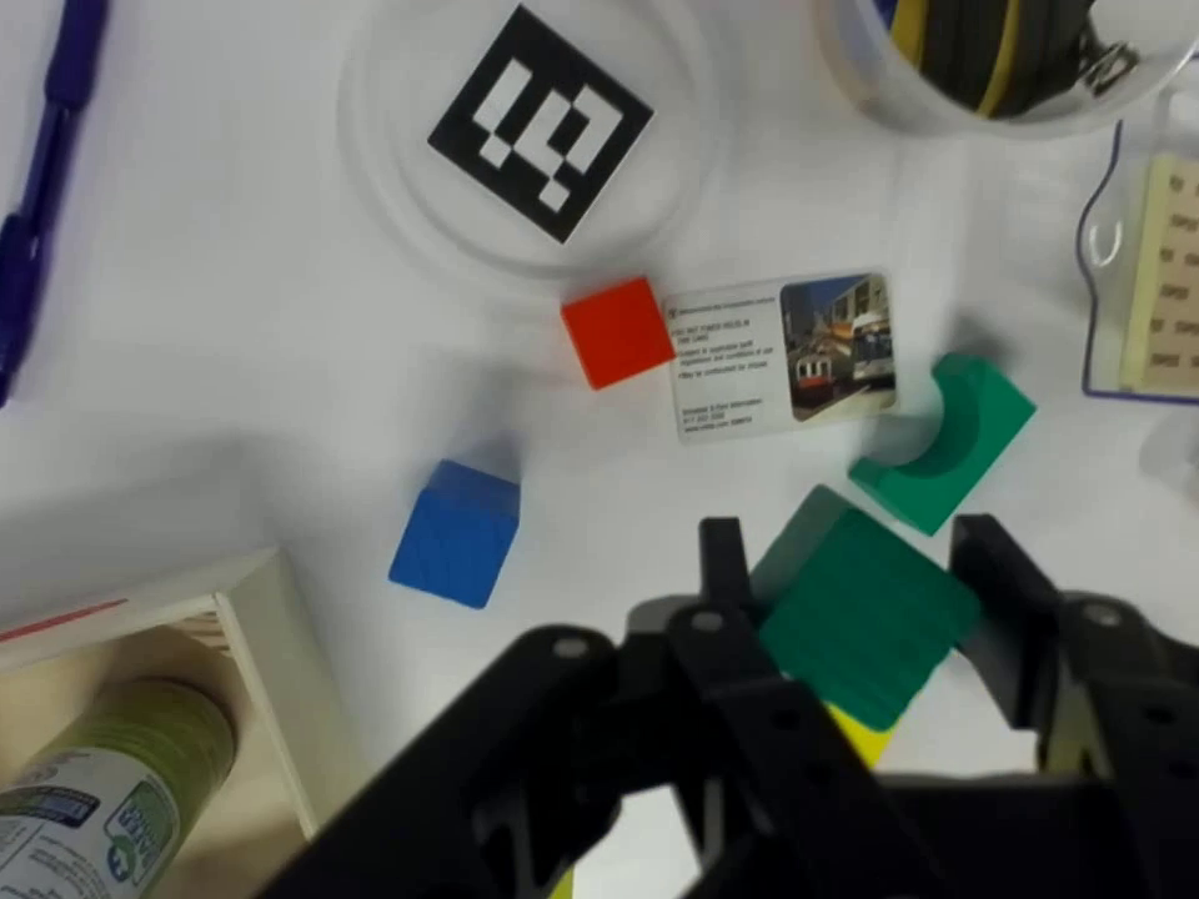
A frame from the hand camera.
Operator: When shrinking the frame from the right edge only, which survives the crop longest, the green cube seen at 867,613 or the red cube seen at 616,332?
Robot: the red cube
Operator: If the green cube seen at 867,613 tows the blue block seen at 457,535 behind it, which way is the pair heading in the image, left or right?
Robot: right
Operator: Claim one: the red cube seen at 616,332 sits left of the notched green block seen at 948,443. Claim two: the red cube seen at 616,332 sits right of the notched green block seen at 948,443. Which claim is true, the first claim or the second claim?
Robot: the first claim
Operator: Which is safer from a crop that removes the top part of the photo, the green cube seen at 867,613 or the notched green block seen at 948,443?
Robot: the green cube
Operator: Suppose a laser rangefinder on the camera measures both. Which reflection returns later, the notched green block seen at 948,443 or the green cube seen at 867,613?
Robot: the notched green block
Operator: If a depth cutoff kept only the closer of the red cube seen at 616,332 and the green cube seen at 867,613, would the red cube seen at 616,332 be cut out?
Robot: yes
